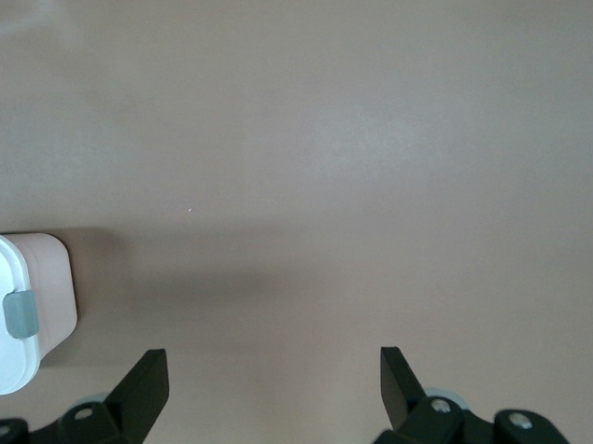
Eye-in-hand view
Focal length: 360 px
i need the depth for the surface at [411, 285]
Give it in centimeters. 62.9 cm.
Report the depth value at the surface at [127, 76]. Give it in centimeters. 60.2 cm.
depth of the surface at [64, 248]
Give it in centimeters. 63.9 cm.
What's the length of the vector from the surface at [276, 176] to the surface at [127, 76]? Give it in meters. 0.300 m.
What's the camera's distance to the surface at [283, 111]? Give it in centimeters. 60.0 cm.
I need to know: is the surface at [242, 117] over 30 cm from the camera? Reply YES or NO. YES.
